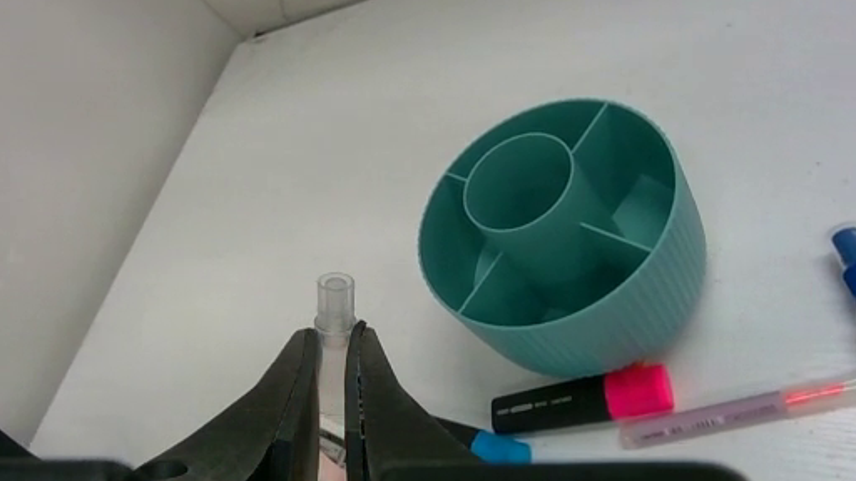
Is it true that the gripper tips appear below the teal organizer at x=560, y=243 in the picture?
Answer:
yes
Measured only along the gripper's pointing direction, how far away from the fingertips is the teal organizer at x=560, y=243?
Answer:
approximately 0.141 m
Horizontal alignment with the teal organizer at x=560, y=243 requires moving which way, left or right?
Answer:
right
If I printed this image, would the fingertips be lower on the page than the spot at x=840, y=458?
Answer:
no
